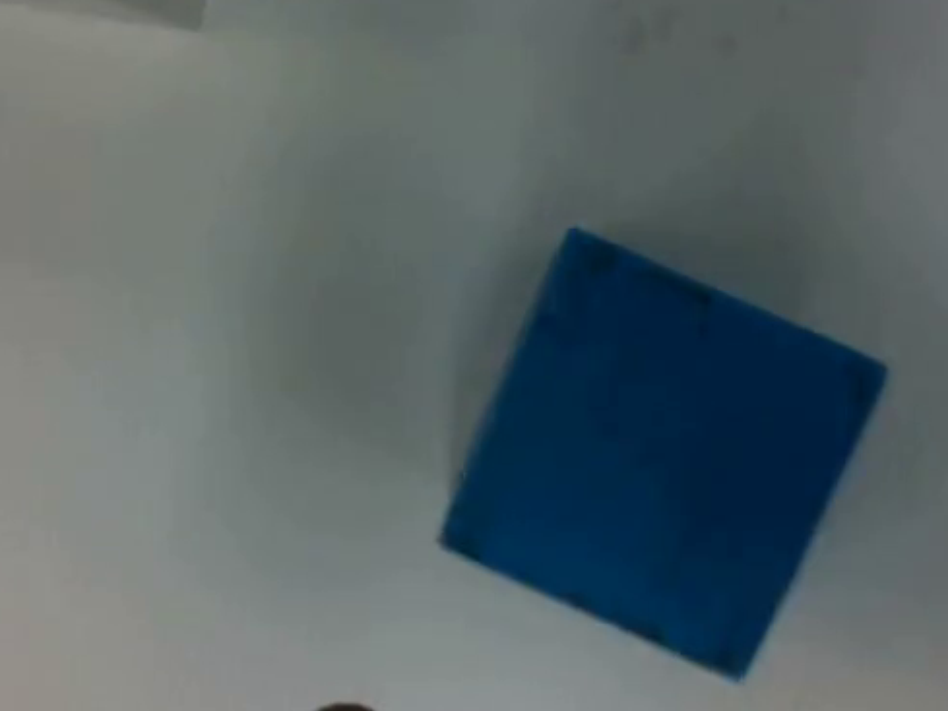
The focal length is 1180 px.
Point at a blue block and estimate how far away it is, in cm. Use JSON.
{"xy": [671, 429], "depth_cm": 16.5}
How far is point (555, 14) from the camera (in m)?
0.210
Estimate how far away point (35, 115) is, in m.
0.216
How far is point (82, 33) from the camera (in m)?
0.215
